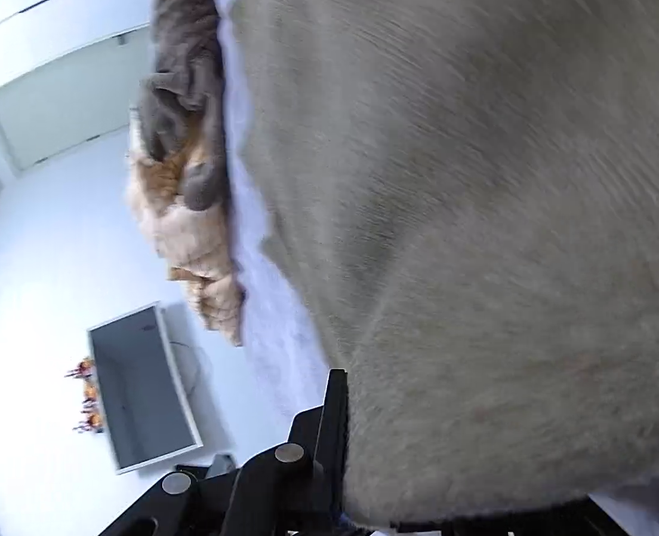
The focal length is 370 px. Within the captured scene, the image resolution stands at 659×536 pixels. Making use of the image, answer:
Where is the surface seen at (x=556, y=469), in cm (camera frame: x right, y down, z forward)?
(3.8, 3.4, 4.6)

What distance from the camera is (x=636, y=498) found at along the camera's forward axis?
0.055m

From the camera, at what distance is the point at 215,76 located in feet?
1.191

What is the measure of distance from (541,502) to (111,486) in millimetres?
1788

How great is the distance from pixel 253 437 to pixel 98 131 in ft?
8.608

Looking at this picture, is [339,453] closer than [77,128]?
Yes

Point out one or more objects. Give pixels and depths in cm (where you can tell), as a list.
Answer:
- sweater (548, 178)
- orange striped garment (190, 238): 51.0 cm
- screen (142, 389): 144.4 cm

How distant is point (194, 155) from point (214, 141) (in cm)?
9.2

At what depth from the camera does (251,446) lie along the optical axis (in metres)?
1.424

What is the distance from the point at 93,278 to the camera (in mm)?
1759

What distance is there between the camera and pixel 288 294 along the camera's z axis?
33.9 cm

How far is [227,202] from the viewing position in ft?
1.653

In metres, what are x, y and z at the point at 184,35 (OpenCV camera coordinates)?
(-0.177, -0.275, 0.347)

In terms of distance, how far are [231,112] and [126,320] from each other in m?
1.599

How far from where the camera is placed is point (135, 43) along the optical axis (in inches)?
74.51

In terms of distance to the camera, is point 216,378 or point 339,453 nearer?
point 339,453

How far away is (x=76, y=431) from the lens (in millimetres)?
1290
